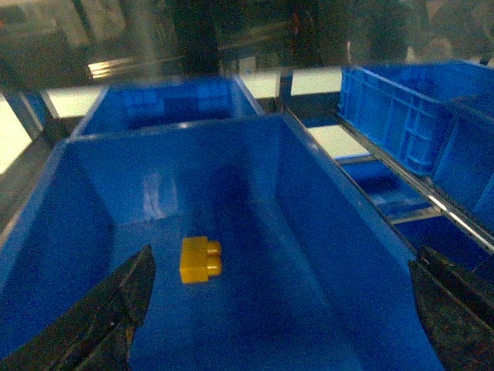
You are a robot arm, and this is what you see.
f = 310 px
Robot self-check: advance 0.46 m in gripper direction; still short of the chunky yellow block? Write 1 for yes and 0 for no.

0

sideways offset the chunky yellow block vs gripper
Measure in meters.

Left by 0.084 m

